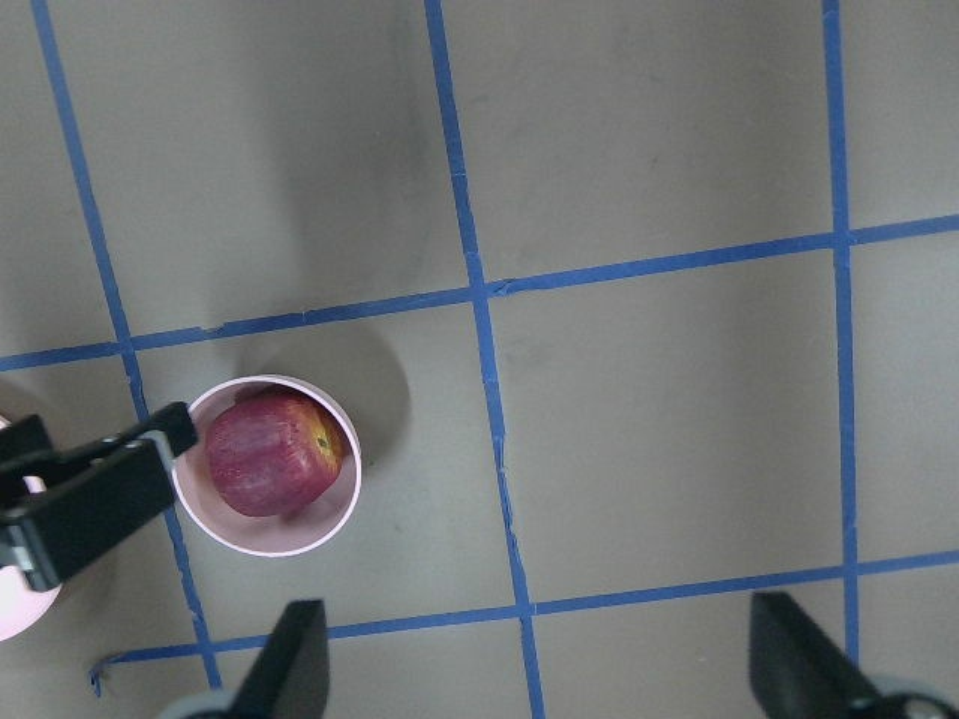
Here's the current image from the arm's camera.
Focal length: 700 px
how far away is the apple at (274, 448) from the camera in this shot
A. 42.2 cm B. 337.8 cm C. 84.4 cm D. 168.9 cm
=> A.
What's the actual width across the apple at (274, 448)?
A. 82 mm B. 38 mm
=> A.
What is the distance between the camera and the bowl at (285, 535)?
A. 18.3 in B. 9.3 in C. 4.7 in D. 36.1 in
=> A.
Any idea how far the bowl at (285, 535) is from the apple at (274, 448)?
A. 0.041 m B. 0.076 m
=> B.
